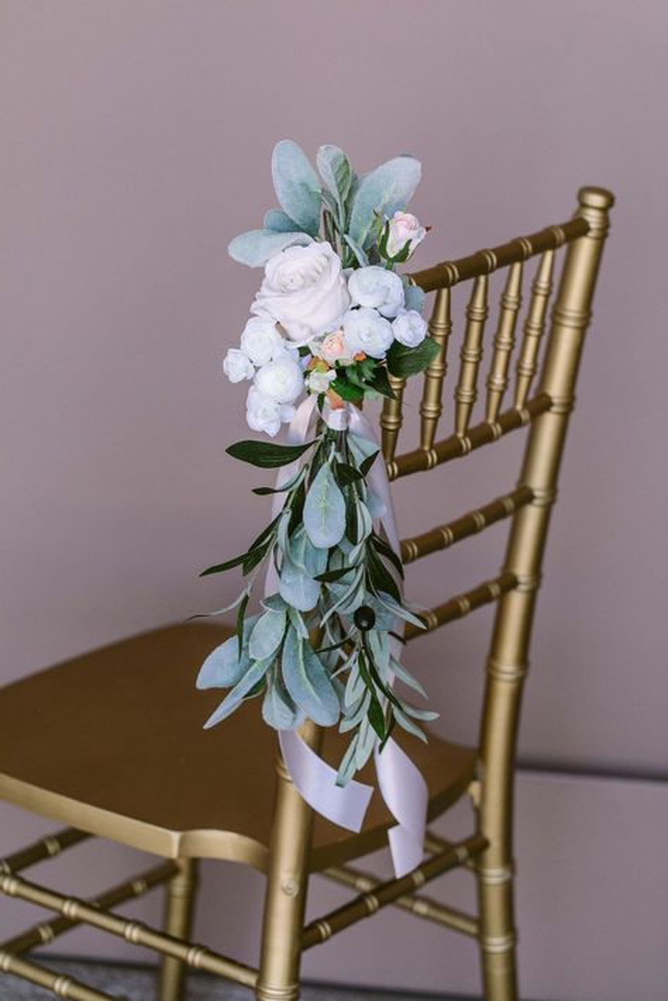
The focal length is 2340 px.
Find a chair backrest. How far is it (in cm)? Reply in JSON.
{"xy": [499, 424], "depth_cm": 188.3}
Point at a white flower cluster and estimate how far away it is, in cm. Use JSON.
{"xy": [319, 325], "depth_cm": 151.0}
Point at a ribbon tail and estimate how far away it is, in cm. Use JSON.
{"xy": [403, 806], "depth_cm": 175.8}
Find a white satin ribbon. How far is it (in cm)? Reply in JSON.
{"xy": [392, 755], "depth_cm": 174.4}
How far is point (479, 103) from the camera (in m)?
2.295
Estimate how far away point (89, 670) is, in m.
2.113
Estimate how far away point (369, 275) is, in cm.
150.7
